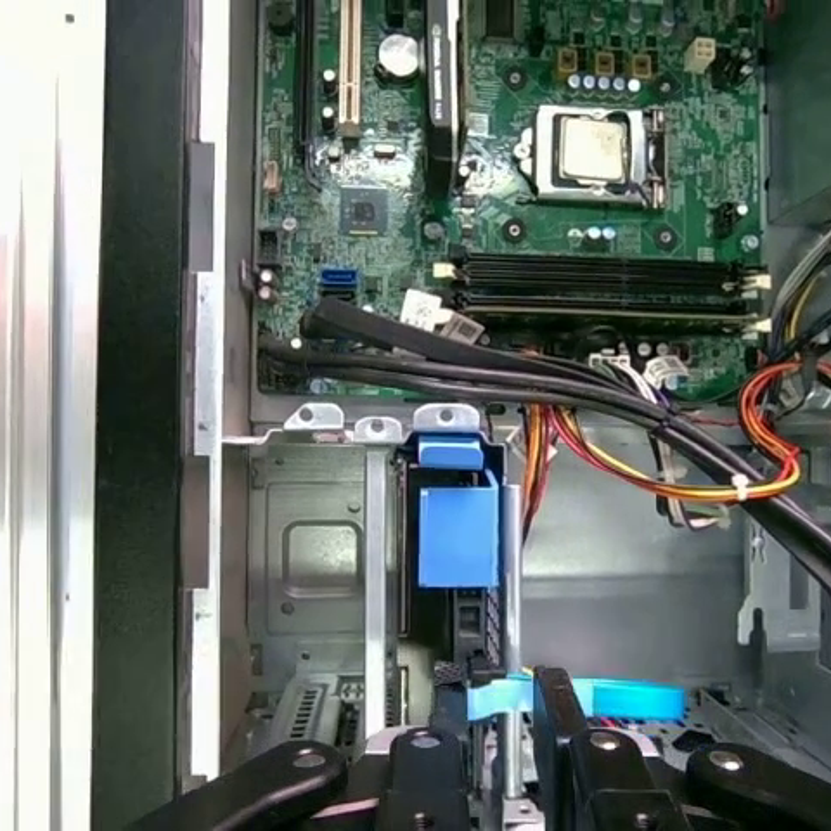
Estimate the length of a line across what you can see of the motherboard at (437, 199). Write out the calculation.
Physical size ~ 24.4 cm
Opposite edges: (257, 199), (759, 199)
Apparent size = 759 - 257 = 502 px
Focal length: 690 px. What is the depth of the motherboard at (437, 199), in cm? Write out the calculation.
Depth = focal length * physical size / apparent size = 690 * 24.4 / 502 = 33.5 cm
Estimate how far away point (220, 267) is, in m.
0.17
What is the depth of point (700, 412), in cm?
33.6
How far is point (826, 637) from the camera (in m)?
0.34
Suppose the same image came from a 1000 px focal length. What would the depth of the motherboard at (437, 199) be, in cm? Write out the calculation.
Depth = focal length * physical size / apparent size = 1000 * 24.4 / 502 = 48.6 cm
